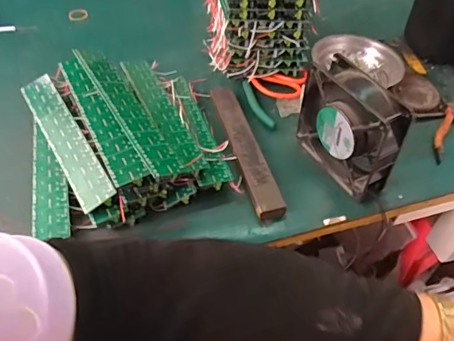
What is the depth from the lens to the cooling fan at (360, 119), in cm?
48.7
